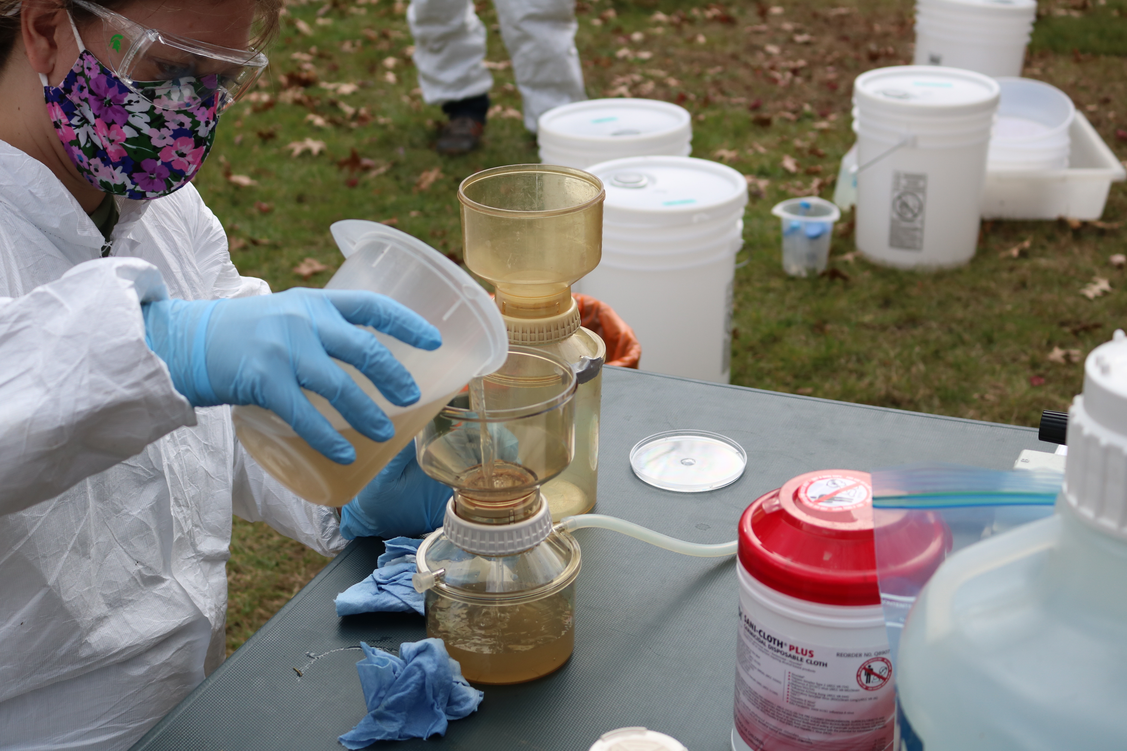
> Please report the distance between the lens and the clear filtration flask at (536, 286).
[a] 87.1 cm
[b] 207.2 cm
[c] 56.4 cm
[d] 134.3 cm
d
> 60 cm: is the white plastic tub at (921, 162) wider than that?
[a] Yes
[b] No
b
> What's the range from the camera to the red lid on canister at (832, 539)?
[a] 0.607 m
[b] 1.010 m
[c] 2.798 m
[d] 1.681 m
b
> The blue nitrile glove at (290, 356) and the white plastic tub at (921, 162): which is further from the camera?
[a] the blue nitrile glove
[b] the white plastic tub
b
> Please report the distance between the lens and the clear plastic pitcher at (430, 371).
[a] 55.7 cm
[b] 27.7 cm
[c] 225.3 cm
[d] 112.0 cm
d
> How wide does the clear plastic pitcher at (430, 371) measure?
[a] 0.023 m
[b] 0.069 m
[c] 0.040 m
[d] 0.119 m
d
